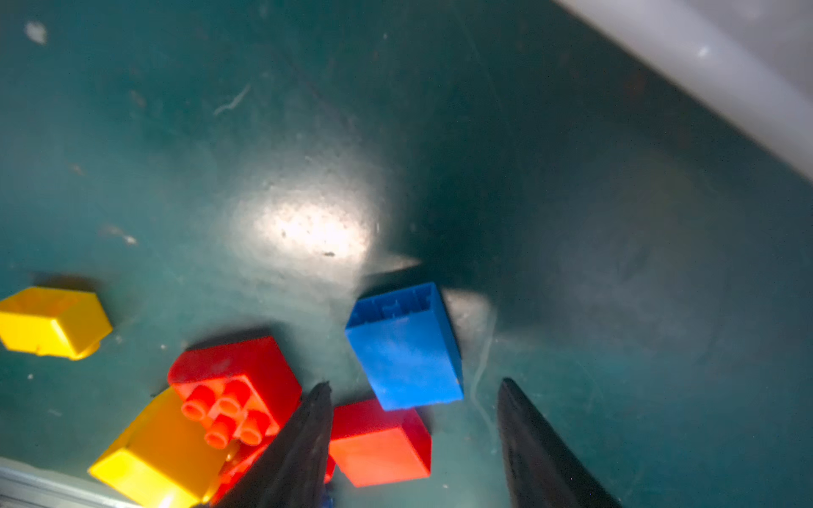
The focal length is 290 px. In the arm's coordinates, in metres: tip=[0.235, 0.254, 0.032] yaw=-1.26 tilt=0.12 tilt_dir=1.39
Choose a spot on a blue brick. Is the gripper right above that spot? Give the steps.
Blue brick: at (405, 348)
Spot straight below the gripper: (408, 389)
Error right in the picture ≈ -0.002 m
Error up in the picture ≈ 0.017 m
Picture right, in the arm's axes = (cos(yaw), sin(yaw)) = (cos(-1.26), sin(-1.26)) = (0.306, -0.952)
Picture up, in the arm's axes = (-sin(yaw), cos(yaw)) = (0.952, 0.306)
Move = error right · picture right + error up · picture up = -0.002 · (0.306, -0.952) + 0.017 · (0.952, 0.306) = (0.016, 0.007) m
Target = tip + move = (0.235, 0.254) + (0.016, 0.007) = (0.251, 0.261) m
Distance to move = √(0.016² + 0.007²) = 0.017 m
Lined up (within 0.02 m)? 0.017 < 0.02, so yes
